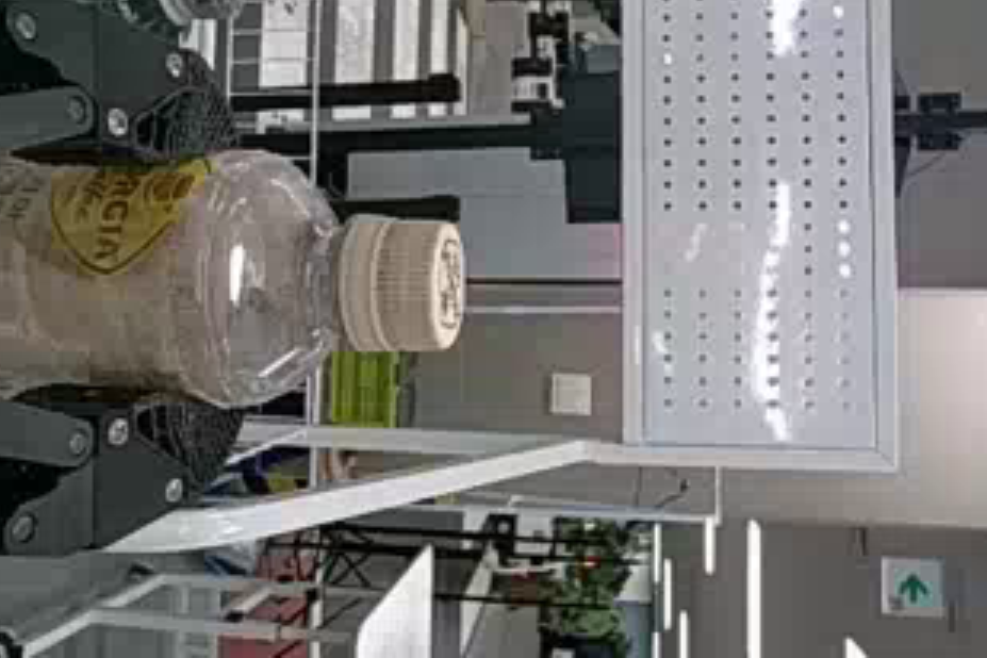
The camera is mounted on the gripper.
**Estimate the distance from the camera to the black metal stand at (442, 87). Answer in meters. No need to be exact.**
The range from the camera to the black metal stand at (442, 87) is 1.78m.

